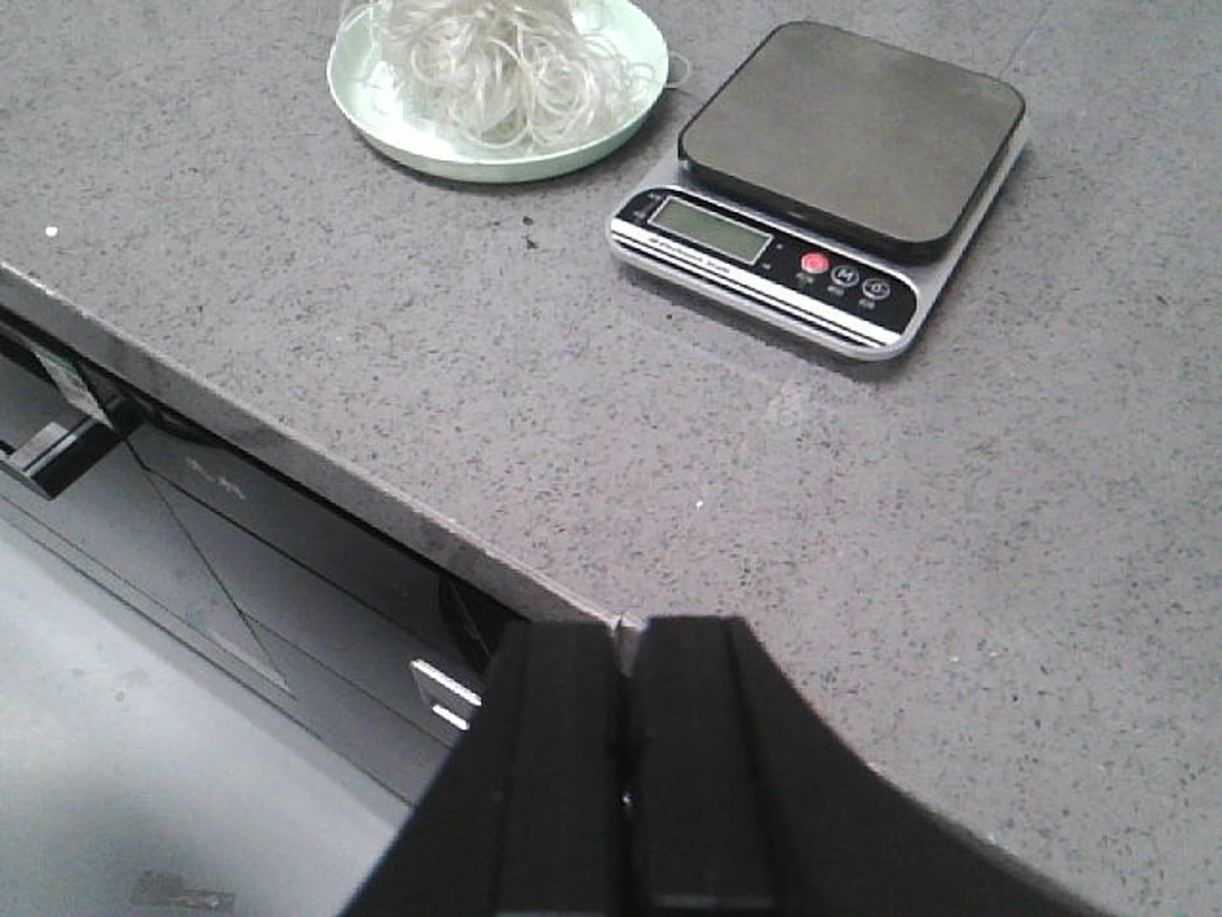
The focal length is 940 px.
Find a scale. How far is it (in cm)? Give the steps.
Pixel: (821, 199)
Edge pixels: (694, 119), (968, 240)
Span in pixels = √((968 - 694)² + (240 - 119)²) = 300 px
Physical span ≈ 14.0 cm
Depth = focal length × physical span / span in pixels = 940 × 14.0 / 300 = 43.9 cm
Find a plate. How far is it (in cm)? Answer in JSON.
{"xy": [430, 148], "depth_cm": 48.1}
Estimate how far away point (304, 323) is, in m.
0.42
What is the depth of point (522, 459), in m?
0.38
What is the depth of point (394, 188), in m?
0.48
